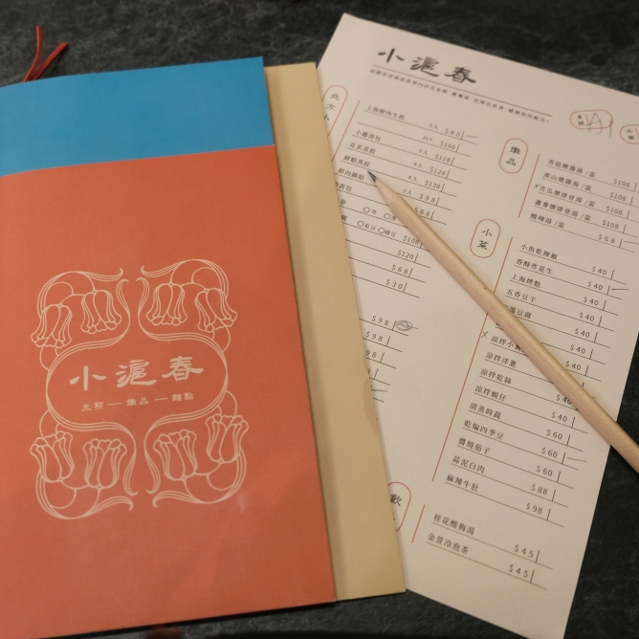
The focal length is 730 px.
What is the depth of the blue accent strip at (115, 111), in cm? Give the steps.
Endpoints: (0, 131), (268, 97)
Actual size: about 13.5 cm
Size in the image = sqrt((268 - 0)^2 + (131 - 97)^2) = 270 px
Distance from the camera = focal length * actual size / size in the image = 730 * 13.5 / 270 = 36.5 cm
